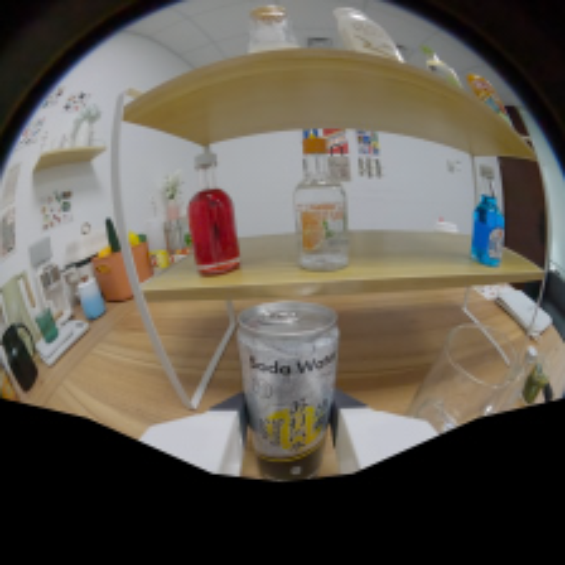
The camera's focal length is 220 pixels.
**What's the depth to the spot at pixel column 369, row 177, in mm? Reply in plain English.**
The z-distance from the camera to the spot at pixel column 369, row 177 is 1668 mm.

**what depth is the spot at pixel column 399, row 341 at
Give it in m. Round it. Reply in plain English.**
From the viewpoint of this photo, the spot at pixel column 399, row 341 is 0.30 m away.

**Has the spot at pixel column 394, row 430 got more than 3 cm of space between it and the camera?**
yes

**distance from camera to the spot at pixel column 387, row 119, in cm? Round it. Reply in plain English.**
The z-distance from the camera to the spot at pixel column 387, row 119 is 19 cm.

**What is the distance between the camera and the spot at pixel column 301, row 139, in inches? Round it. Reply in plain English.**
The camera is separated from the spot at pixel column 301, row 139 by 63 in.

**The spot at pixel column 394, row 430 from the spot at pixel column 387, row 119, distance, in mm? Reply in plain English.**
The distance from the spot at pixel column 394, row 430 to the spot at pixel column 387, row 119 is 305 mm.

